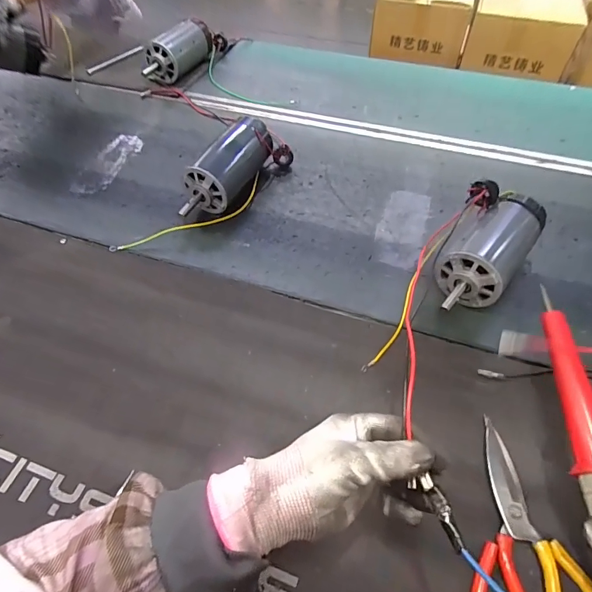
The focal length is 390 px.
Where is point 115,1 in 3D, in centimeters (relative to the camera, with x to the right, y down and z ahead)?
(-55.3, -90.4, 120.0)

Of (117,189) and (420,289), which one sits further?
(117,189)

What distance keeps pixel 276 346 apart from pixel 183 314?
12.5 centimetres

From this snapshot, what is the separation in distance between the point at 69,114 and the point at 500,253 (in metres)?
0.860

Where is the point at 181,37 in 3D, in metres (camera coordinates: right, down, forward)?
(-0.242, -0.547, 0.826)

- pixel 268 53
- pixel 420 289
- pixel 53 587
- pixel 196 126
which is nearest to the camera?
pixel 53 587

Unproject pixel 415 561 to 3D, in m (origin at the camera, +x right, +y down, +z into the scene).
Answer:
(0.105, 0.232, 0.342)

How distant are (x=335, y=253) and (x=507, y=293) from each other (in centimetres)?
23.3

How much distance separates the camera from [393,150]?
71.5 cm

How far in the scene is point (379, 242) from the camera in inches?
22.81

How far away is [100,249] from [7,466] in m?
0.289

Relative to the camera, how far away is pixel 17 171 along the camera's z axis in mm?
690

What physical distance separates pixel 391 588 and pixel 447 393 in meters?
0.191

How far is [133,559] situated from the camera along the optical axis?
0.738 ft

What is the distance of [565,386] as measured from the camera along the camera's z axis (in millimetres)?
355

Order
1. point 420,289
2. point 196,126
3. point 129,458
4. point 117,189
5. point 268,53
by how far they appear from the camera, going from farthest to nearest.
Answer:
point 268,53
point 196,126
point 117,189
point 420,289
point 129,458

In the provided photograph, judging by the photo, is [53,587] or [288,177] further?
[288,177]

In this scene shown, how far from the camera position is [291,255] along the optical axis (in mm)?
560

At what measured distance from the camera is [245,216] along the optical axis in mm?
614

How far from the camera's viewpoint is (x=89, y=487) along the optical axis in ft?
1.239

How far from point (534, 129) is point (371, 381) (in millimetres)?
618

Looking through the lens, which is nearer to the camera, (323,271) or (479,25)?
(323,271)

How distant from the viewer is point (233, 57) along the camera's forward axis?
957 millimetres
